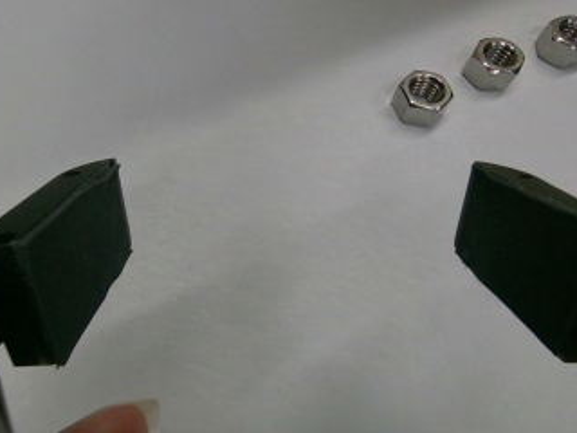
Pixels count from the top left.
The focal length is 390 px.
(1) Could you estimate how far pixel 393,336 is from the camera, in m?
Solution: 0.137
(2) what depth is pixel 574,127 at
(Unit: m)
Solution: 0.179
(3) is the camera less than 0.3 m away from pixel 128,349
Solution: Yes.
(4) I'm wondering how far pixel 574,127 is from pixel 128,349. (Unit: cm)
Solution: 20.6
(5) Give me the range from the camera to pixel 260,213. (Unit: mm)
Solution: 153
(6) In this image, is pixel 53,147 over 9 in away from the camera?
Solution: No.
